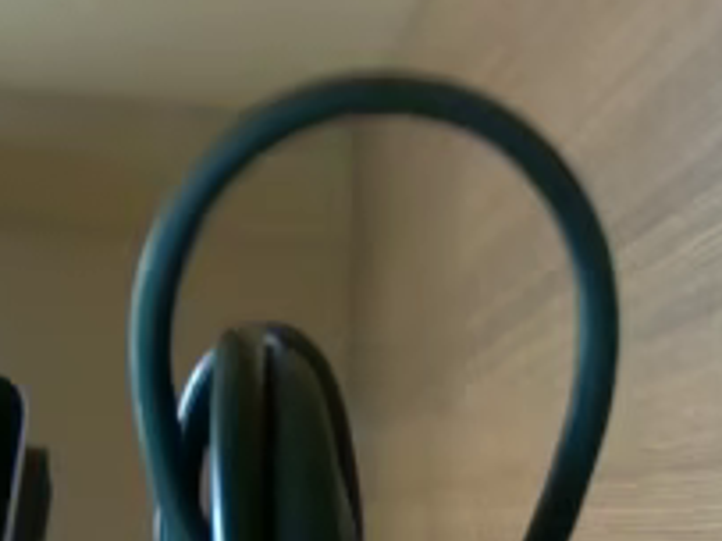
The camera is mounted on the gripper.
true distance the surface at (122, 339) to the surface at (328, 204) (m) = 0.21
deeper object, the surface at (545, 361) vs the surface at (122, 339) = surface at (122, 339)
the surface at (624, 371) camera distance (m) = 0.46
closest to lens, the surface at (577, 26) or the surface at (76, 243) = surface at (577, 26)
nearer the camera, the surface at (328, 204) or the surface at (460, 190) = surface at (460, 190)
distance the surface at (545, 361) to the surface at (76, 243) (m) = 0.53
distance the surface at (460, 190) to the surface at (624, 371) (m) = 0.25
